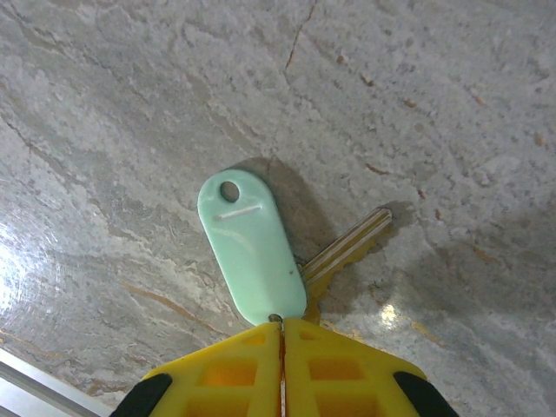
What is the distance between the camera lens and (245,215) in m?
0.09

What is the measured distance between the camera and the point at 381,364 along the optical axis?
0.07 metres

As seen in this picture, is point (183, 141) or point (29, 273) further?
point (29, 273)

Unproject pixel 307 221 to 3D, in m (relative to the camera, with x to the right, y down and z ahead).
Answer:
(0.008, 0.003, 0.092)

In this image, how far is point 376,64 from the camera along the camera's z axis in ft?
0.25

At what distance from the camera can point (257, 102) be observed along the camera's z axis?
0.08 metres

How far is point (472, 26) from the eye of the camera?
6.9cm

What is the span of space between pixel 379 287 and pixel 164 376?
59mm

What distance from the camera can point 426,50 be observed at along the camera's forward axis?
7.2cm

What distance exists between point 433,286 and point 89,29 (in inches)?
4.42

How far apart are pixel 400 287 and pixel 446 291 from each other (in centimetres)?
1.2

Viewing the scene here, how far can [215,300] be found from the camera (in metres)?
0.11

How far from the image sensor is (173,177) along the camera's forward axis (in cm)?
9.6

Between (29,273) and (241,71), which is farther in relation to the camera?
(29,273)

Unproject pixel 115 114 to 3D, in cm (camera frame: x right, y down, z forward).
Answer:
(-4.5, -2.6, 9.3)

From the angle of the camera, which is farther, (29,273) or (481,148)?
(29,273)
